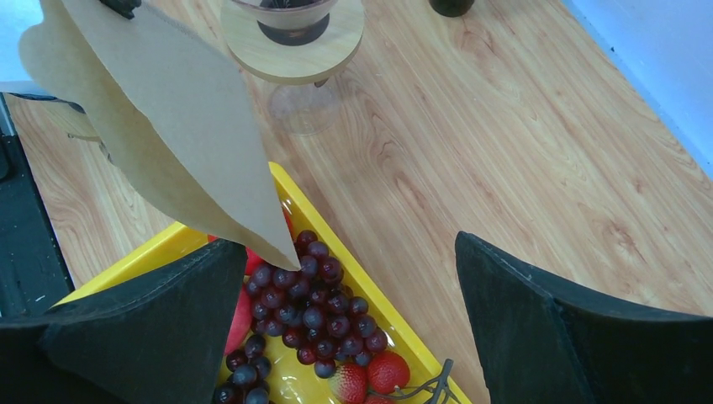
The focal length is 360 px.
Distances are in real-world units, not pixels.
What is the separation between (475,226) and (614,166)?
20.0cm

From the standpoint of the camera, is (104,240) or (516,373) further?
(104,240)

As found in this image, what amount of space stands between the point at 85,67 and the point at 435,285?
1.183 feet

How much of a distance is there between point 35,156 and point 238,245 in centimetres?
41.1

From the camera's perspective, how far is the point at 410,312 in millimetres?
381

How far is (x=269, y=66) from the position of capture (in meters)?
0.287

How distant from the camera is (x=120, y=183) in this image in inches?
15.75

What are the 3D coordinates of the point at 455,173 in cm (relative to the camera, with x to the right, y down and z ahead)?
(12.1, -3.1, 42.7)

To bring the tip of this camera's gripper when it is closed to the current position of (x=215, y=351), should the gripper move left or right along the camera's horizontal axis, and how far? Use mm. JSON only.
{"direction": "left", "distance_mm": 40}

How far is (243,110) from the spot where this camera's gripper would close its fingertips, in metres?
0.081

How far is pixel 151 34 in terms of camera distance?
12.2cm

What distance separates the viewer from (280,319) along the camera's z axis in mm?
315

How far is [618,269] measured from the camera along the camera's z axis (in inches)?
15.99

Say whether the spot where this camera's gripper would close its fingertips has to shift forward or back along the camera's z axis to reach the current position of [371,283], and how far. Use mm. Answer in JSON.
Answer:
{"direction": "forward", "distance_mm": 177}

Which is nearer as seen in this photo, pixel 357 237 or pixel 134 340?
pixel 134 340

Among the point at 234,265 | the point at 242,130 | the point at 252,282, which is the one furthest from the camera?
the point at 252,282

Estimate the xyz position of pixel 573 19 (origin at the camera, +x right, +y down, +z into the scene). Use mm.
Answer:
(308, -252, 500)

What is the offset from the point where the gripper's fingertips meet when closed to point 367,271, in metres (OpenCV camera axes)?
(0.022, 0.059, 0.241)

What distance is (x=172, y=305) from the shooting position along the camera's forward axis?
92 millimetres

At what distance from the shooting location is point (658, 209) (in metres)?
0.429

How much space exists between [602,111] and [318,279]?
0.421 m

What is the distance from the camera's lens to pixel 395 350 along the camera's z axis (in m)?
0.345

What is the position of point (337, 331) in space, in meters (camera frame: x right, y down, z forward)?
(-0.014, 0.116, 0.319)

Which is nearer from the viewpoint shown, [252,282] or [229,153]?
[229,153]

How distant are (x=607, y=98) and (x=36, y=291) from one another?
27.56 inches

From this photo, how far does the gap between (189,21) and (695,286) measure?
68.6cm

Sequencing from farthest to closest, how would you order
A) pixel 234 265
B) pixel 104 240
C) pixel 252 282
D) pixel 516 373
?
pixel 104 240 → pixel 252 282 → pixel 234 265 → pixel 516 373
